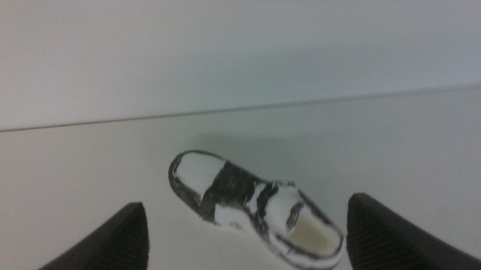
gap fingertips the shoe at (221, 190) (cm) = 16.7
